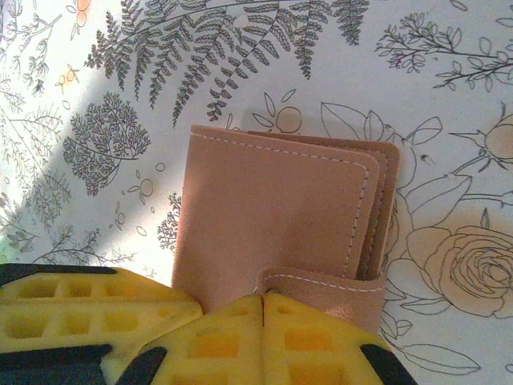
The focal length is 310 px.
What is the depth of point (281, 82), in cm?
12.1
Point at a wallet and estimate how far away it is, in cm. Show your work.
Location: (272, 216)
Edges: (180, 213), (385, 238)
Apparent span = √((385 - 180)² + (238 - 213)²) = 207 px
Physical span ≈ 7.4 cm
Depth = focal length · physical span / apparent span = 310 · 7.4 / 207 = 11.1 cm
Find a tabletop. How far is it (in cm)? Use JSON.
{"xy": [449, 103], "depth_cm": 9.4}
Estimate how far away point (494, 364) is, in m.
0.089
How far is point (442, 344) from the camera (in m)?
0.095
